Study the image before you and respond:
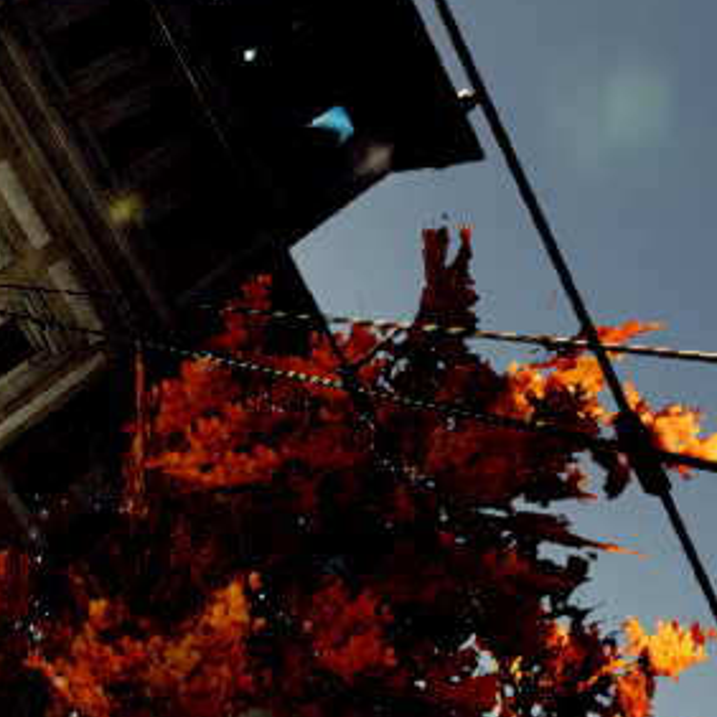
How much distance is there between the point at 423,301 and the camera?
11263 mm

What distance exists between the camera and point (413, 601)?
29.4ft

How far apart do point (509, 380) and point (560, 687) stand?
511 cm

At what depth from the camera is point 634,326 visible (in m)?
8.18

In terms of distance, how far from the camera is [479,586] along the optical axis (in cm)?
899

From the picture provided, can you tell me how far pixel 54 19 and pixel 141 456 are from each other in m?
6.49

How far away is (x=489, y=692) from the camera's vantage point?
855 centimetres

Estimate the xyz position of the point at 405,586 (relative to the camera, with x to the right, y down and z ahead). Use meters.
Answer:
(0.40, 2.22, 9.20)

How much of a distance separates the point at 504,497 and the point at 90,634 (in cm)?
423

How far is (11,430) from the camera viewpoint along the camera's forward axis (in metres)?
10.9

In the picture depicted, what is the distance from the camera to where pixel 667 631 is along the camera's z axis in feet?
37.5

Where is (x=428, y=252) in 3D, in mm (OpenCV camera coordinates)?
(911, -1504, 11305)

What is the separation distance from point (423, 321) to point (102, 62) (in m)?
5.99

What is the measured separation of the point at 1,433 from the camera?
35.5 feet

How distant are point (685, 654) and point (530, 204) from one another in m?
10.1

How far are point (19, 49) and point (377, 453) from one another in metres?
7.23

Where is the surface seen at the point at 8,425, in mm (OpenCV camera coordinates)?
(-4757, 891, 10870)

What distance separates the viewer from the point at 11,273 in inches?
417
